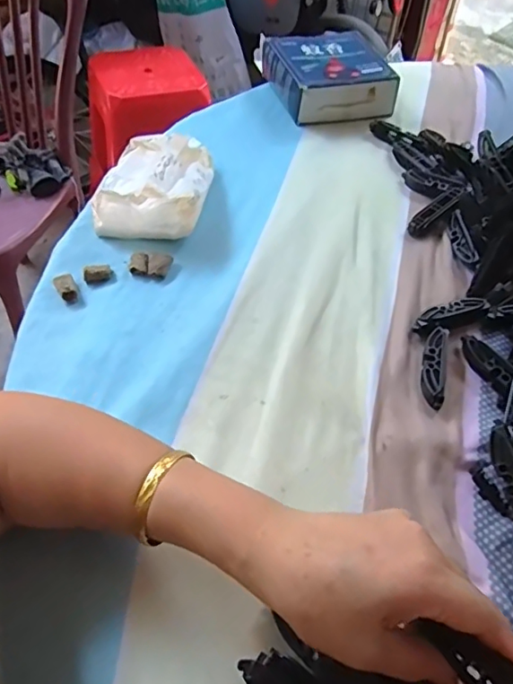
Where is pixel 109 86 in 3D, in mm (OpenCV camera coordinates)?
(-402, -699, 1440)

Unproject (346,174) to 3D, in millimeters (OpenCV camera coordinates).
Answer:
(105, -195, 613)

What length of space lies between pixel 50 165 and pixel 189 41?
1272 millimetres

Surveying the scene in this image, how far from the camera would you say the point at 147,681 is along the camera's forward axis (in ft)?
0.962

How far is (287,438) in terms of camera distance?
0.391 meters

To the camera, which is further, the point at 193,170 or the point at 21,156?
the point at 21,156

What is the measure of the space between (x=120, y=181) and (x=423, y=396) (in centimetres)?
36.9

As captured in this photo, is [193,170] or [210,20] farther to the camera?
[210,20]

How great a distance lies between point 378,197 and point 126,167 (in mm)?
279

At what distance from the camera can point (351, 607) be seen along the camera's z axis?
0.745ft

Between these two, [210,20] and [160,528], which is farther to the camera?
[210,20]

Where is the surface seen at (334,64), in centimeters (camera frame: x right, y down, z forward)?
(10.3, -36.5, 69.2)

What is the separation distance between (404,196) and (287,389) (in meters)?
0.312

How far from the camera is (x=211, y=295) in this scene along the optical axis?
477 millimetres

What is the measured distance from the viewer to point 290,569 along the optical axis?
0.239 meters

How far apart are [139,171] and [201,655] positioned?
17.31 inches

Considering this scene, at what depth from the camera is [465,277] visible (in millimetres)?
518

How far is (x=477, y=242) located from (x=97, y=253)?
37.6 centimetres

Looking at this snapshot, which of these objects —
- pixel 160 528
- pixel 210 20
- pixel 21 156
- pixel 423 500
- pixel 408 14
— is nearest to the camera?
pixel 160 528

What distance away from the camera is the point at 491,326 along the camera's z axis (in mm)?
482

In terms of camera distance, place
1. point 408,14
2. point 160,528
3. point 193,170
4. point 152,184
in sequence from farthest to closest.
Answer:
point 408,14 > point 193,170 > point 152,184 > point 160,528

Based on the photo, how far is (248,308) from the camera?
1.539 feet

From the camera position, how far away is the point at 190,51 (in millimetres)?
2205
